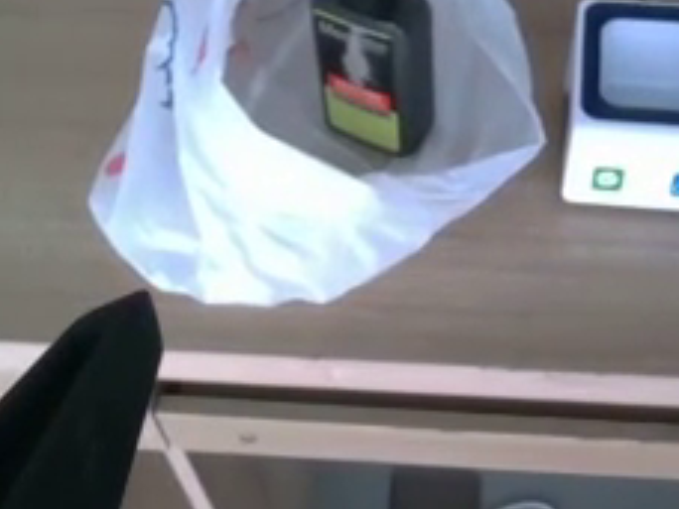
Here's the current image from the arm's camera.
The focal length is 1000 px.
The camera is 43.6 cm above the countertop.
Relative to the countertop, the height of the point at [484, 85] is 4.8 cm.
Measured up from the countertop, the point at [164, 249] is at 4.0 cm.
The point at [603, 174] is 2.7 cm above the countertop.
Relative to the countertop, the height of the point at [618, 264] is 0.0 cm.
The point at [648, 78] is 5.8 cm above the countertop.
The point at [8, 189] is 0.0 cm above the countertop.
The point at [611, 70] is 5.9 cm above the countertop.
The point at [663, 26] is 6.4 cm above the countertop.
